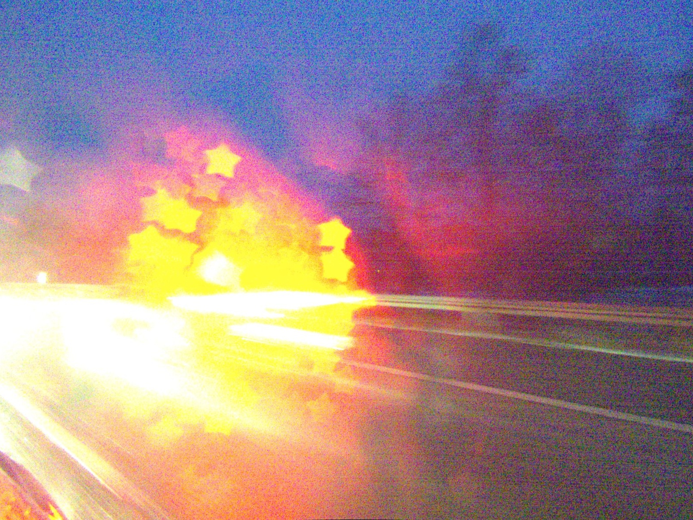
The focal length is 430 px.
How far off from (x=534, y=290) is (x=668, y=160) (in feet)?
104

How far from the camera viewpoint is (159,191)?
5126 cm

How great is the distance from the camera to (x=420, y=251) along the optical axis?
109 feet

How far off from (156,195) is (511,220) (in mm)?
40369

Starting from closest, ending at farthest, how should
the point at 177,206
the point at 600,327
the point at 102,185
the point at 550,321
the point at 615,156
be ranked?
the point at 102,185
the point at 550,321
the point at 600,327
the point at 615,156
the point at 177,206

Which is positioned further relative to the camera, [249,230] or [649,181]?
[249,230]

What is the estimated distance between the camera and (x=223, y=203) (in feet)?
207

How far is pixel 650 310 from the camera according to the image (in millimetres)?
7180

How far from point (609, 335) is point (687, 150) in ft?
97.1

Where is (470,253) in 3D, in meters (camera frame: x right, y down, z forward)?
(8.57, -0.46, 29.63)

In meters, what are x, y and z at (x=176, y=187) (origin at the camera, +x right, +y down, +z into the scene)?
(-23.30, -9.68, 60.24)

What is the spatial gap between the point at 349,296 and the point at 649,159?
37.8m

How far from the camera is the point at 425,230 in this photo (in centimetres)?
2938

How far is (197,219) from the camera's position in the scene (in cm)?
6081

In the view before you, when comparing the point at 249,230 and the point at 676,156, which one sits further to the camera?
the point at 249,230

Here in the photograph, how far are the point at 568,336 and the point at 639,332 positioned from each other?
125 cm

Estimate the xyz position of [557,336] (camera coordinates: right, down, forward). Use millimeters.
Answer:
(4118, 1456, 8307)

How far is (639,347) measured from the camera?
709 cm

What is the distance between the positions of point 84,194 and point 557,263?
82.6 ft

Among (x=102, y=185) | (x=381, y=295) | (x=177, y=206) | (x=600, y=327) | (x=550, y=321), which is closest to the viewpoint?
(x=102, y=185)

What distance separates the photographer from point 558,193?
75.4 feet

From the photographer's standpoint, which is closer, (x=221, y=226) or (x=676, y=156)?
(x=676, y=156)

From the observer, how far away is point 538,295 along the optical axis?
334 inches
